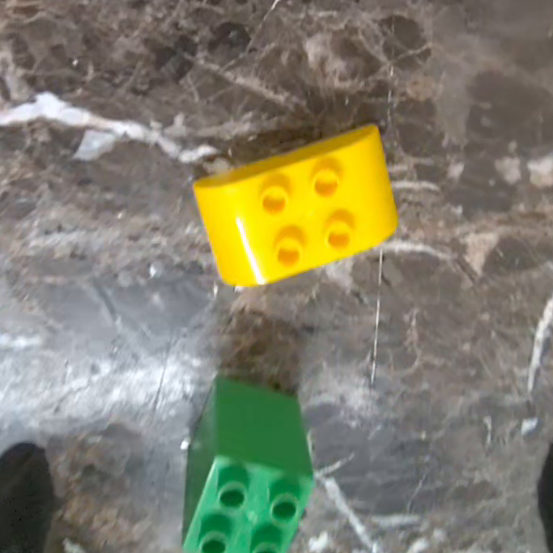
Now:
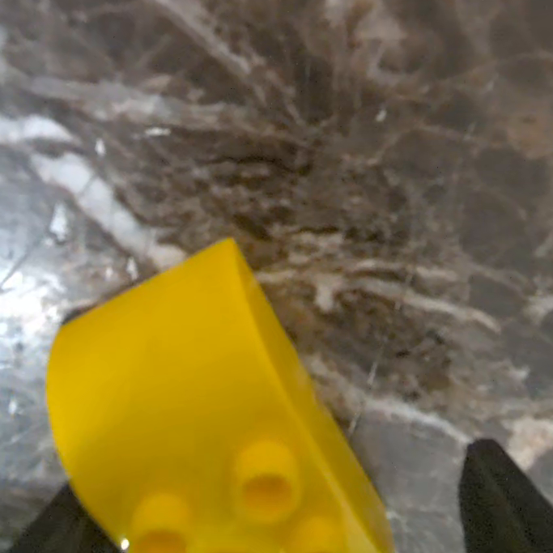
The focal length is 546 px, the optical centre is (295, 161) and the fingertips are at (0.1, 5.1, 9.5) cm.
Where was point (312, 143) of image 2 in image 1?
[320, 123]
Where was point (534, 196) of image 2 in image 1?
[431, 116]
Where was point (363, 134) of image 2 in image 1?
[341, 112]
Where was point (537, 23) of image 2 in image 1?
[403, 39]
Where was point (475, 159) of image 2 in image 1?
[396, 108]
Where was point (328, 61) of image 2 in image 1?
[316, 85]
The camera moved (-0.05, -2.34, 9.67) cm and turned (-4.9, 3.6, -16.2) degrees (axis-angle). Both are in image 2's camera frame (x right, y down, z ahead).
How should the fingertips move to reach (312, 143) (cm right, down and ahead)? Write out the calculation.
Same point in image 1: (320, 123)
Lens distortion: small
With the camera's turn undone = (320, 123) rotated by (4.9, -3.6, 16.2) degrees = (302, 80)
Shift in y = 80 - 143 = -63 px
Pixels from centre = 80 - 161 = -81 px
Depth = (focal length * move down - pixels from centre * move ahead) / shift = (546 * (-2.34) - (-81) * 9.67) / (-63) = (-1277.64 - (-783.27)) / (-63) = -494.37 / (-63) = 7.8 cm
Right of the camera = (x - centre x) * depth / focal length = (312 - 295) * 7.8 / 546 = 0.2 cm
Down from the camera = (y - centre y) * depth / focal length = (143 - 161) * 7.8 / 546 = -0.3 cm
Offset = (right, down, depth) - fingertips = (0.2, -0.3, 7.8) - (0.1, 5.1, 9.5) = (0.1, -5.4, -1.7) cm
Is that point where the fingertips would close? no
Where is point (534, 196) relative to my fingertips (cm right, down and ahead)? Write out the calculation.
Same point in image 1: (431, 116)
Lens distortion: small
With the camera's turn undone = (431, 116) rotated by (4.9, -3.6, 16.2) degrees = (410, 105)
Shift in x = 410 - 534 = -124 px
Pixels from centre = 410 - 295 = 115 px
Depth = (focal length * move right - pixels from centre * move ahead) / shift = (546 * (-0.05) - 115 * 9.67) / (-124) = (-27.3 - 1112.05) / (-124) = -1139.35 / (-124) = 9.2 cm
Right of the camera = (x - centre x) * depth / focal length = (534 - 295) * 9.2 / 546 = 4.0 cm
Down from the camera = (y - centre y) * depth / focal length = (196 - 161) * 9.2 / 546 = 0.6 cm
Offset = (right, down, depth) - fingertips = (4.0, 0.6, 9.2) - (0.1, 5.1, 9.5) = (3.9, -4.5, -0.3) cm
Is that point where the fingertips would close? no
